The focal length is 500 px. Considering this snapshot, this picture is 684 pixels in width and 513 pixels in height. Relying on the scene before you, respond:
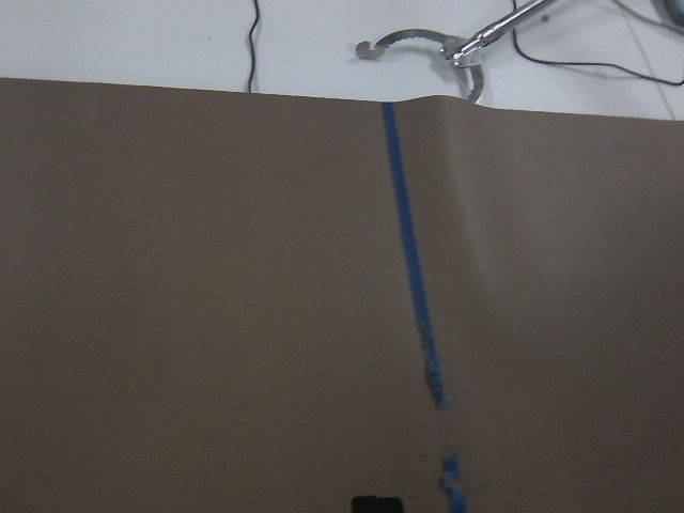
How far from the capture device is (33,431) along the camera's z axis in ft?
0.91

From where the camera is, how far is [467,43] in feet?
1.93

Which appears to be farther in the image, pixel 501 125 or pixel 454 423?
pixel 501 125

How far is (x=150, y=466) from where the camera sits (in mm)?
279

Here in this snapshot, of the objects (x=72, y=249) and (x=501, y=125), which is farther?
(x=501, y=125)

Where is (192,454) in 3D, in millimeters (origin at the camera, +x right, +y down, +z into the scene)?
(-86, 112, 285)

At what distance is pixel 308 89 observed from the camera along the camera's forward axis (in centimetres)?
55.5

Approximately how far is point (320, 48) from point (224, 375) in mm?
427

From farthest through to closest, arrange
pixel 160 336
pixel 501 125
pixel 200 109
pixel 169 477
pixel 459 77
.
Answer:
1. pixel 459 77
2. pixel 501 125
3. pixel 200 109
4. pixel 160 336
5. pixel 169 477

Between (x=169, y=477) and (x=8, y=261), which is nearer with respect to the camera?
(x=169, y=477)

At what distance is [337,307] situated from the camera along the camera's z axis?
0.34 m

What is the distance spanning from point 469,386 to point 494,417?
0.94 inches

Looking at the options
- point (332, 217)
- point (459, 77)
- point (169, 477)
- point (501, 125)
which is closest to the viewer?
point (169, 477)

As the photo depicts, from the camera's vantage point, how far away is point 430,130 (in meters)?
0.41

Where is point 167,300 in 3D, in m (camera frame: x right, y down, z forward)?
(-0.113, 0.027, 0.321)

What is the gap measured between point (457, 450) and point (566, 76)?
52.0 cm

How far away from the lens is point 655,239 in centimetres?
40.0

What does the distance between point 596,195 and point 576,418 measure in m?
0.19

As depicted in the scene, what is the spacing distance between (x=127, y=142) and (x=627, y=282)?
0.39 meters

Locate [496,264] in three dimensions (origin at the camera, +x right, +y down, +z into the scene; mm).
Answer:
(114, 4, 369)

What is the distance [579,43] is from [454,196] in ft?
1.40

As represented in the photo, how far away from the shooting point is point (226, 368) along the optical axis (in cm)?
30.8

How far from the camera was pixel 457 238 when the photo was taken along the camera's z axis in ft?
1.23
